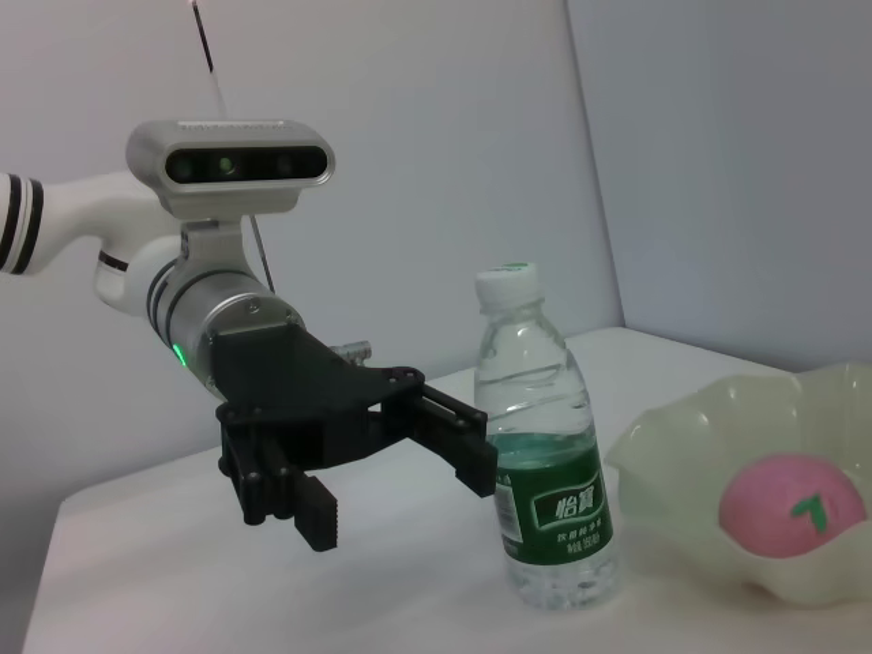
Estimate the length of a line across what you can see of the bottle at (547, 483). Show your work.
Actual size: about 17.8 cm
Edge pixels: (506, 264), (571, 607)
Size in the image = sqrt((571 - 506)^2 + (607 - 264)^2) = 349 px
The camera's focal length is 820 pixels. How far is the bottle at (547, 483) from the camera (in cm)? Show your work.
Distance = focal length * actual size / size in the image = 820 * 17.8 / 349 = 41.8 cm
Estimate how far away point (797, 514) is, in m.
0.386
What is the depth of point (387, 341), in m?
0.880
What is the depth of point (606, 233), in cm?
92.3
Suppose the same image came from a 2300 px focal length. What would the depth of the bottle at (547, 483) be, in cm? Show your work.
Distance = focal length * actual size / size in the image = 2300 * 17.8 / 349 = 117.3 cm
